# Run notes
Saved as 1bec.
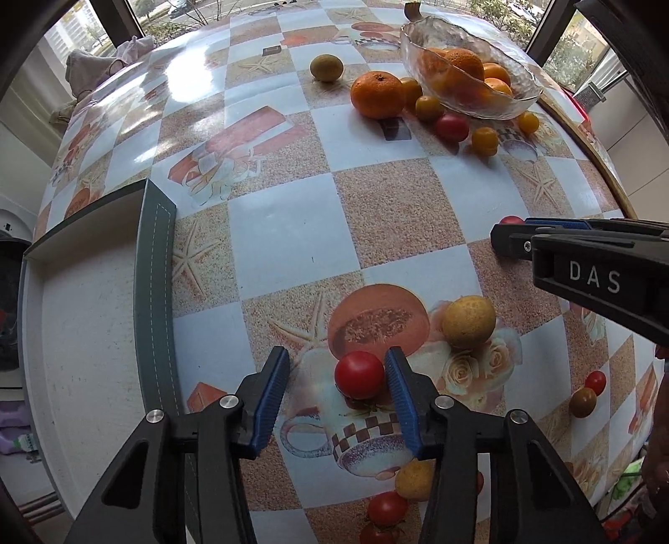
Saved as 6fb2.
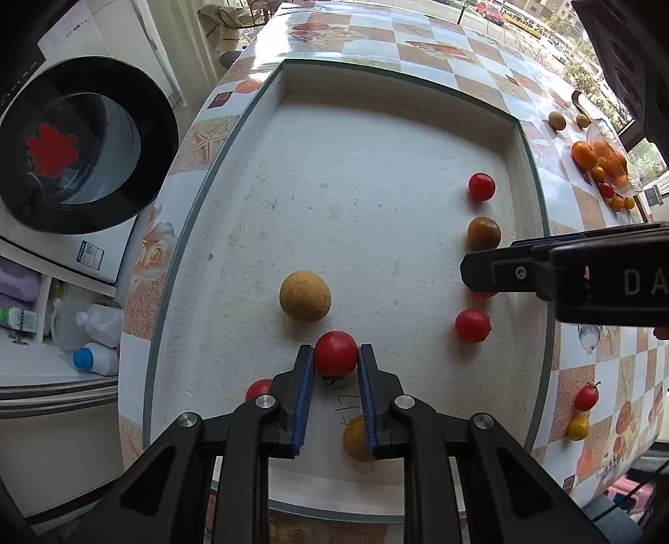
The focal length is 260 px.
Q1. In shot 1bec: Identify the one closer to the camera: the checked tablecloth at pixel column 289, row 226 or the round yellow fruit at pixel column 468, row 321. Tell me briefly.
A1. The round yellow fruit is closer.

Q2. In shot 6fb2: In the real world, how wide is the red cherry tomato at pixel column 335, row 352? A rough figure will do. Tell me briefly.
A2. Probably around 2 cm.

